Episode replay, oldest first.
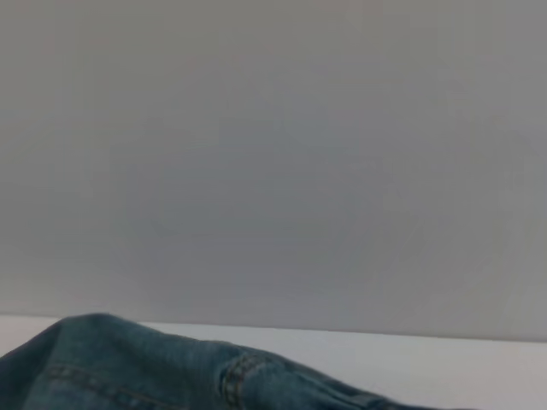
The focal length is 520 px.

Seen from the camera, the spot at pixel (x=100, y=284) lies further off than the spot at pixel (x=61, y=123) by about 5.8cm.
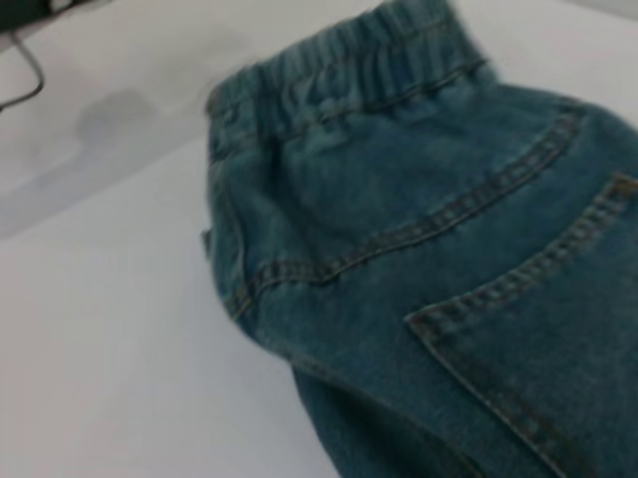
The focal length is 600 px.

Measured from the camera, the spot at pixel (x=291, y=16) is 51.1cm away.
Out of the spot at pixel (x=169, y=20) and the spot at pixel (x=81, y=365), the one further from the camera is the spot at pixel (x=169, y=20).
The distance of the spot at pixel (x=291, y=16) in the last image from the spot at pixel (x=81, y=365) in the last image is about 33.1cm.
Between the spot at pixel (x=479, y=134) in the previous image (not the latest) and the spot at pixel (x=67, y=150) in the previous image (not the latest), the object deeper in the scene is the spot at pixel (x=67, y=150) in the previous image (not the latest).
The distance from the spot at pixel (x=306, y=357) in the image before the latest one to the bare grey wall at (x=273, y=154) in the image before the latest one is 13.5cm.
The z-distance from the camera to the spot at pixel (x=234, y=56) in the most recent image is 49.7cm.
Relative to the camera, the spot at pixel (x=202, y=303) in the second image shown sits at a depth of 33.1cm.
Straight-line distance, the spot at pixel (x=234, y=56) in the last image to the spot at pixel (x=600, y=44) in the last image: 27.4cm.
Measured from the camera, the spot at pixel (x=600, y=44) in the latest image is 37.3cm away.
